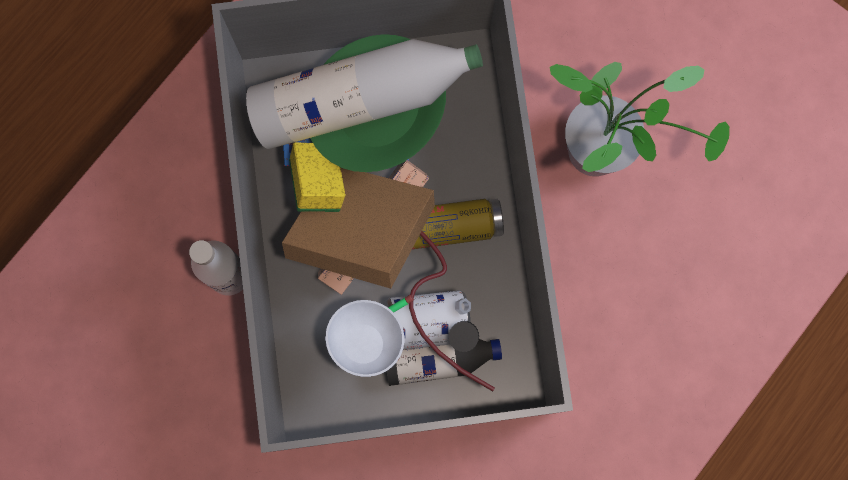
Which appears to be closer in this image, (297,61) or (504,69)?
(504,69)

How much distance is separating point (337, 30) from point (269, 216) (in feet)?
0.960

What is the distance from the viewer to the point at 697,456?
174.1 centimetres

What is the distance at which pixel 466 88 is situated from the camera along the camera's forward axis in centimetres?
182.4

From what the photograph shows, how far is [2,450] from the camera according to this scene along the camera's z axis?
173.6cm

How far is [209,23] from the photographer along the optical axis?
263.1cm

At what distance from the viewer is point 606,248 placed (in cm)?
178.9

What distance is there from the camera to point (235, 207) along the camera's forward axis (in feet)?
5.158

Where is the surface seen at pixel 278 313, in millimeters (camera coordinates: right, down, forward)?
(-214, 108, 1768)

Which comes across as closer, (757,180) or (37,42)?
(757,180)

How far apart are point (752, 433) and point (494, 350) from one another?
1.003 metres

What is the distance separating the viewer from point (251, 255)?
1614 millimetres

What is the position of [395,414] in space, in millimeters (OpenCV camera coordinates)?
(-41, 254, 1745)

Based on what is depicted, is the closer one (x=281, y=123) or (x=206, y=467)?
(x=281, y=123)

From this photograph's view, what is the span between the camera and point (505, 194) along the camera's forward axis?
179.8cm

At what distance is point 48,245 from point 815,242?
1.142 m

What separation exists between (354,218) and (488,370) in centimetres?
31.9
